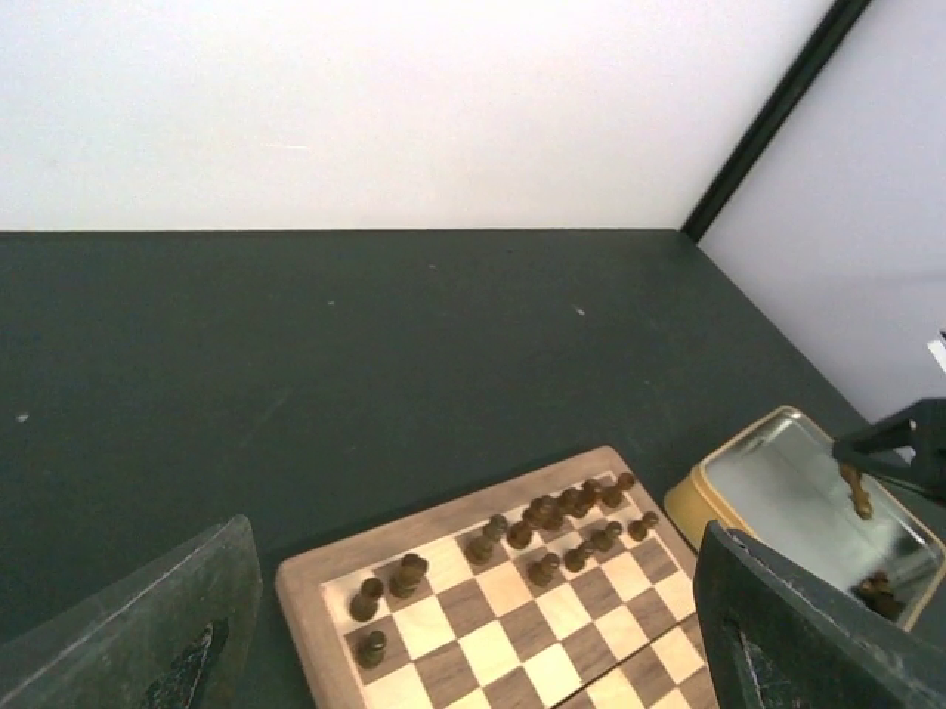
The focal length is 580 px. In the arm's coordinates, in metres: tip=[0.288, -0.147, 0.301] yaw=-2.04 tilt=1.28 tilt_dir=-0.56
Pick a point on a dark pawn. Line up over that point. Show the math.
Dark pawn: at (362, 606)
Going straight down, the gripper lands: below the image
Error right in the image ≈ 0.011 m
Error up in the image ≈ 0.098 m
Image right, in the arm's axes = (cos(yaw), sin(yaw)) = (cos(-2.04), sin(-2.04)) = (-0.452, -0.892)
Image up, in the arm's axes = (-sin(yaw), cos(yaw)) = (0.892, -0.452)
Move = error right × image right + error up × image up = 0.011 × (-0.452, -0.892) + 0.098 × (0.892, -0.452) = (0.082, -0.054) m
New position = tip + move = (0.288, -0.147) + (0.082, -0.054) = (0.370, -0.201) m
Length of the move = √(0.082² + (-0.054)²) = 0.098 m
Lined up to begin with (within 0.02 m)? 0.098 ≥ 0.02, so no
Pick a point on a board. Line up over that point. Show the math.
Board: at (606, 635)
Going straight down, the gripper lands: below the image
Error right in the image ≈ 0.174 m
Error up in the image ≈ 0.107 m
Image right, in the arm's axes = (cos(yaw), sin(yaw)) = (cos(-2.04), sin(-2.04)) = (-0.452, -0.892)
Image up, in the arm's axes = (-sin(yaw), cos(yaw)) = (0.892, -0.452)
Move = error right × image right + error up × image up = 0.174 × (-0.452, -0.892) + 0.107 × (0.892, -0.452) = (0.017, -0.204) m
New position = tip + move = (0.288, -0.147) + (0.017, -0.204) = (0.305, -0.351) m
Length of the move = √(0.017² + (-0.204)²) = 0.205 m
Lined up to begin with (within 0.02 m)? 0.205 ≥ 0.02, so no
